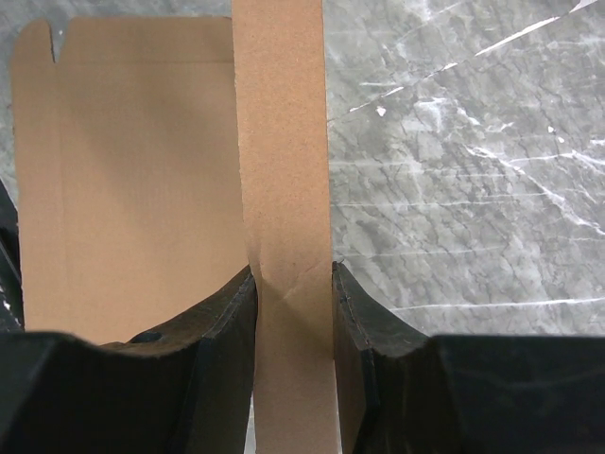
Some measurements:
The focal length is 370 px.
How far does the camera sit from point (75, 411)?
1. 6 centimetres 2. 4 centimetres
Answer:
2
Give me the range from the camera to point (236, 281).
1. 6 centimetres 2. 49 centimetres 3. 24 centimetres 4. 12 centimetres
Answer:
4
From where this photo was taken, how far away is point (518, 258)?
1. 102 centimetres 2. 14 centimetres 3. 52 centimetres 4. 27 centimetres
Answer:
4
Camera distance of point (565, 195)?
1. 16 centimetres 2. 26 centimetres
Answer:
2
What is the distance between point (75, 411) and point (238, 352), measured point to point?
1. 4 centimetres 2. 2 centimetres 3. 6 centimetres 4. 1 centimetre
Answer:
3
